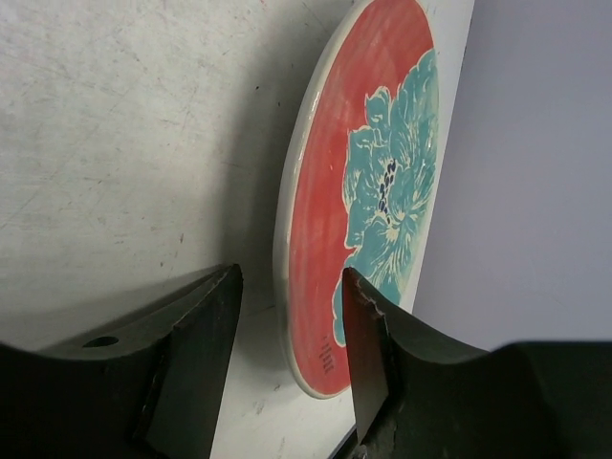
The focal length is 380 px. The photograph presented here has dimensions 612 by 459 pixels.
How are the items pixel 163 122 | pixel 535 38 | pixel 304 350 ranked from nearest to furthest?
pixel 163 122, pixel 304 350, pixel 535 38

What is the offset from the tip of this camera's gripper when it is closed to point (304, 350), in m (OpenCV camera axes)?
(0.005, 0.035, 0.019)

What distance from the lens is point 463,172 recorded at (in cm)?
50.4

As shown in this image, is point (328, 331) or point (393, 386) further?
point (328, 331)

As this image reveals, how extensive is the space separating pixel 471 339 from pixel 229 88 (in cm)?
50.0

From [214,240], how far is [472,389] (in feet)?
0.36

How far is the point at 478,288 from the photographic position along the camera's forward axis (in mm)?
504

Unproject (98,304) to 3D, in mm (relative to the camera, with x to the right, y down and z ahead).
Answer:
(-57, 19, 103)

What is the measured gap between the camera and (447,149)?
511 millimetres

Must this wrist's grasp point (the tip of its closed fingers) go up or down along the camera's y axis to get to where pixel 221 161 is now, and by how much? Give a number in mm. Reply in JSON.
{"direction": "up", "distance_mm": 43}

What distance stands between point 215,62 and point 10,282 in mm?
85

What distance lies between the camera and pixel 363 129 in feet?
0.67

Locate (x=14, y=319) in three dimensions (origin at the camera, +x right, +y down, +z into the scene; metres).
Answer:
(-0.067, 0.019, 0.085)

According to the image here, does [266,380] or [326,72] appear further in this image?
[266,380]

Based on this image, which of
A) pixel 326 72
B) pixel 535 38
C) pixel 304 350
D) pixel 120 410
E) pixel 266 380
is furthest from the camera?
pixel 535 38

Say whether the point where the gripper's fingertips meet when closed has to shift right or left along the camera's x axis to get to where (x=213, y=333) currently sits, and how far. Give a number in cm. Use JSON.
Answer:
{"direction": "left", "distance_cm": 2.0}

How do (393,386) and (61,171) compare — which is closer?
(393,386)

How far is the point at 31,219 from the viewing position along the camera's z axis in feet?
0.28

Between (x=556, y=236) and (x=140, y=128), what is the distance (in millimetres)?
505

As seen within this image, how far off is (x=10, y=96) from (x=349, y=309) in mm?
106

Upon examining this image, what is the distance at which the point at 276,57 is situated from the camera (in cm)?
14.8

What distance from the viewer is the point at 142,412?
6.2 cm

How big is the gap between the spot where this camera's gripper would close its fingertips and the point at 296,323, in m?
0.02

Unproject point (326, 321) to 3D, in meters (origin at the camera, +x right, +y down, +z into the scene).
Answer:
(0.011, 0.047, 0.202)

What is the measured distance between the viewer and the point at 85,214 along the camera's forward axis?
0.310 feet

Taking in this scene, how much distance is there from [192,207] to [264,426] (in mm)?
136

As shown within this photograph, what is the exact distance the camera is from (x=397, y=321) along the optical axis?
9.1 cm
